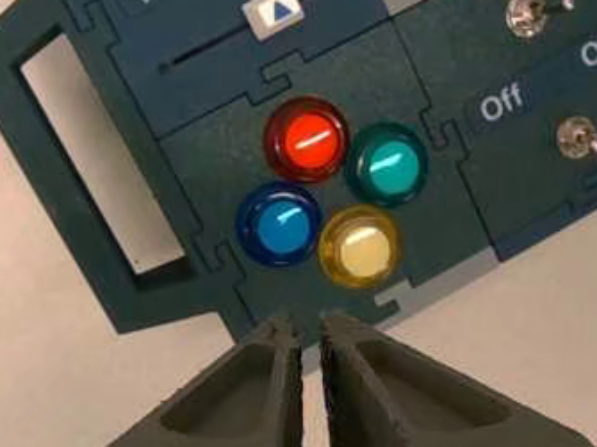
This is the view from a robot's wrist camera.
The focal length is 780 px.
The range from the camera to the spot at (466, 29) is 301 millimeters.
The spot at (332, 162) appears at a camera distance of 291 millimeters.
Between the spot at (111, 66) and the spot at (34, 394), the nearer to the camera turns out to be the spot at (111, 66).
